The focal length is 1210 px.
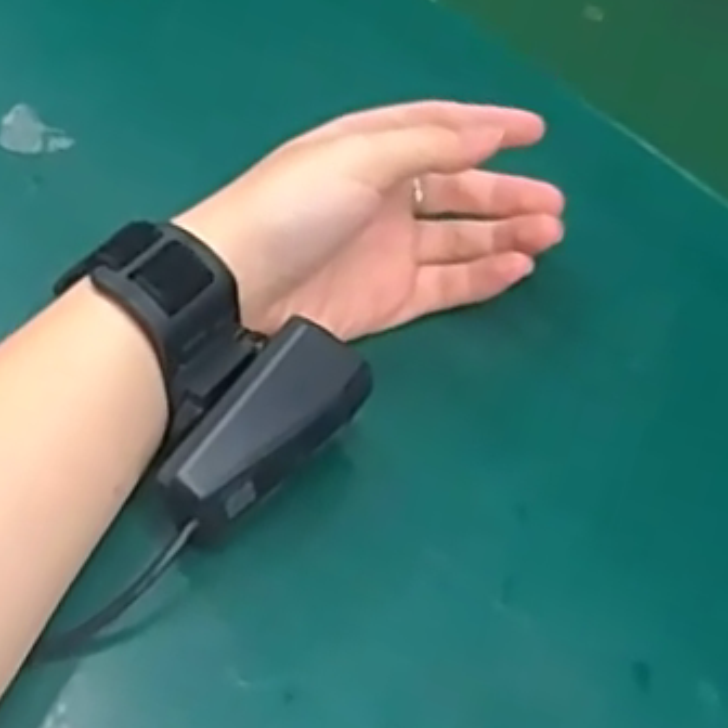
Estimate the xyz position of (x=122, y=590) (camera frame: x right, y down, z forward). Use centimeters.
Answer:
(-7.0, 6.5, 35.1)

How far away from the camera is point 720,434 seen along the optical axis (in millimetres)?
421

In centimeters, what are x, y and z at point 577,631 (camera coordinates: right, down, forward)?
(6.1, 7.6, 36.6)

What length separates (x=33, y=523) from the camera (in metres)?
0.315

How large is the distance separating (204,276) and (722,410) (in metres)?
0.185

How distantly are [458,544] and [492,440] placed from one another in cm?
4.1

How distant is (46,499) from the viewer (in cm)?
31.8

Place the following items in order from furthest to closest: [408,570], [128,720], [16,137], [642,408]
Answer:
[16,137] > [642,408] > [408,570] > [128,720]

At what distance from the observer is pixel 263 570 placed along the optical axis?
36.9 centimetres

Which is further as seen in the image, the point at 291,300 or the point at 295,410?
the point at 291,300

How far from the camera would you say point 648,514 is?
0.398 meters

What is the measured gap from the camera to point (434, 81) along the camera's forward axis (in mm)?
528

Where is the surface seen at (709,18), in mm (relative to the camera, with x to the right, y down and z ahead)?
(166, -168, 594)

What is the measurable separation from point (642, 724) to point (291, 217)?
0.575ft

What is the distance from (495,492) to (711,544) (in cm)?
6.8

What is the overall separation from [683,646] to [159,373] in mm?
172

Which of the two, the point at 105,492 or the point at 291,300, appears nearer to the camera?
the point at 105,492

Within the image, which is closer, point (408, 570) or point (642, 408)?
point (408, 570)

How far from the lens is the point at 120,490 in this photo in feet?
1.152

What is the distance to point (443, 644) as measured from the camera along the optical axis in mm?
361

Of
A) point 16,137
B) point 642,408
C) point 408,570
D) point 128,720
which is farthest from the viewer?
point 16,137

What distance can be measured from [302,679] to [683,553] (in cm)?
12.6

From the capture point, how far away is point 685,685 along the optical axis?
0.364 meters
